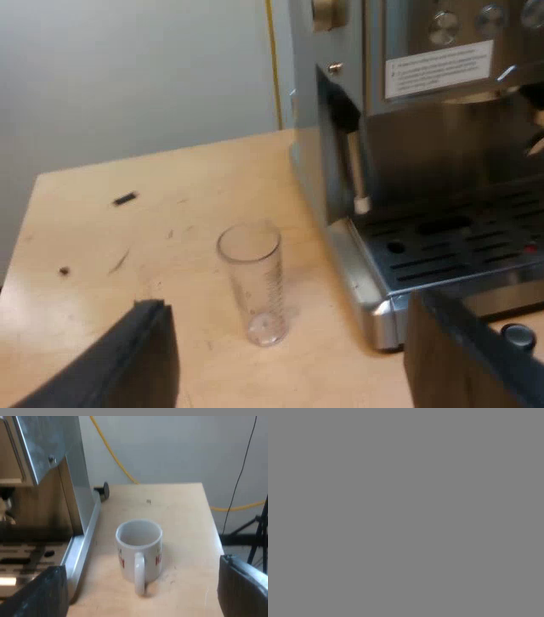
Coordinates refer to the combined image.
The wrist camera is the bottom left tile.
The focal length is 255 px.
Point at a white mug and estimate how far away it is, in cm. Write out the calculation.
Position in the image: (139, 550)
Endpoints: (119, 558), (161, 555)
Span in the image = sqrt((161 - 119)^2 + (558 - 555)^2) = 42 px
Actual span: about 7.5 cm
Depth = focal length * actual span / span in the image = 255 * 7.5 / 42 = 45.5 cm
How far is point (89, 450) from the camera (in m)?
1.204
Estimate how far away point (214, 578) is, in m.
0.471
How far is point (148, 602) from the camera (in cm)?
43.7
